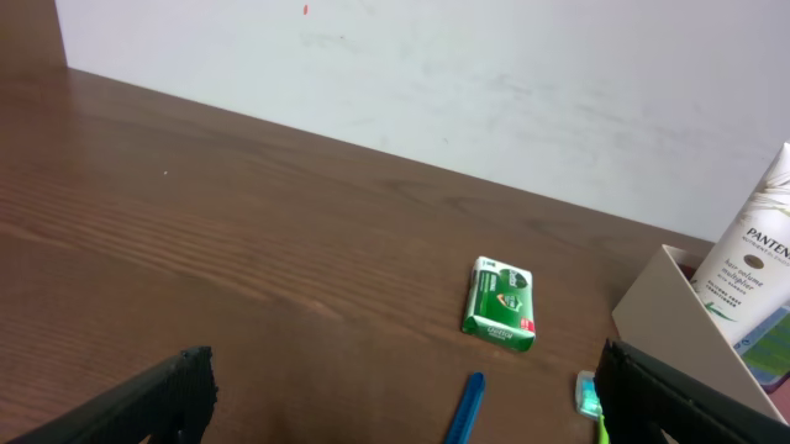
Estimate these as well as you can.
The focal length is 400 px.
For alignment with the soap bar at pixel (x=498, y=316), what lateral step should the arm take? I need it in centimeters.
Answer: 8.3 to the right
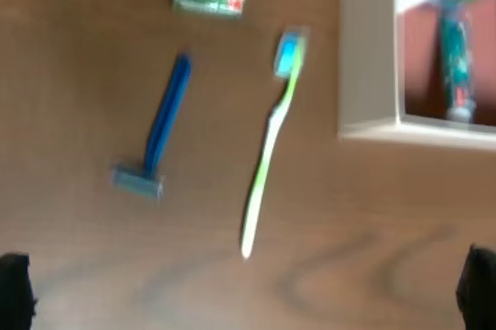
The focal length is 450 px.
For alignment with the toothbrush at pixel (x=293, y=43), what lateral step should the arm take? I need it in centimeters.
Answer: 5.0 to the right
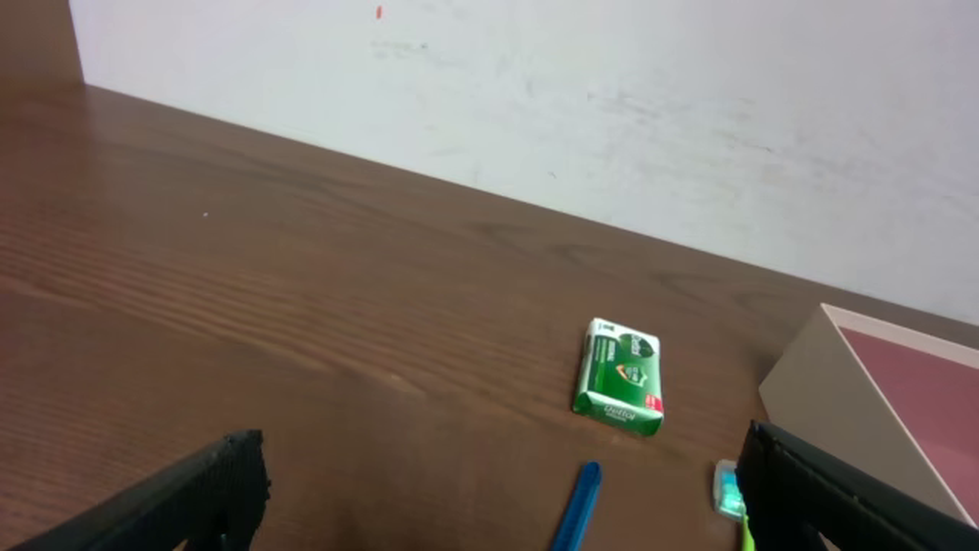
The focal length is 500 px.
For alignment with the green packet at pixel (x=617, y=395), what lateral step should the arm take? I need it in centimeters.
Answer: 8.2 to the right
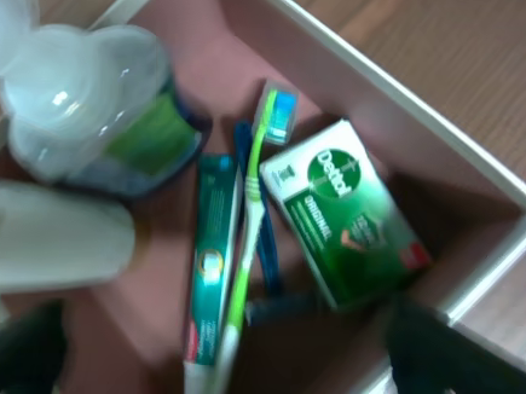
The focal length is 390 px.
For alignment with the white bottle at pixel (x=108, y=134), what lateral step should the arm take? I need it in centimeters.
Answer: 4.4 to the left
